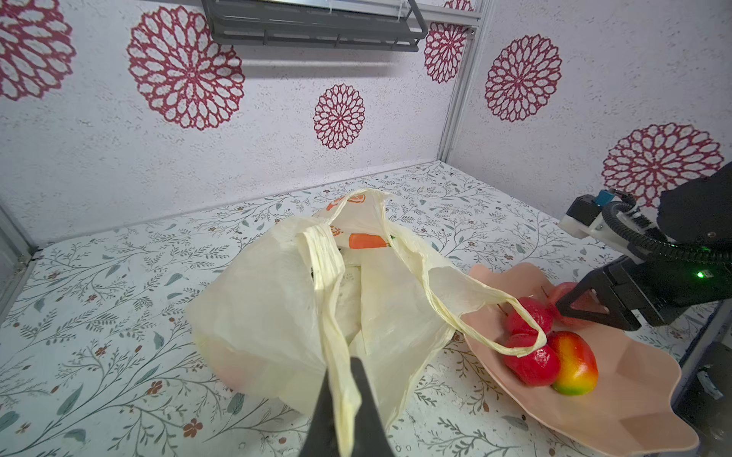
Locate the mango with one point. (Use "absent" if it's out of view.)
574,364
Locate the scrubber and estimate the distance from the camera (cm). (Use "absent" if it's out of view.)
absent
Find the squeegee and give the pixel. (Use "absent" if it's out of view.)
absent
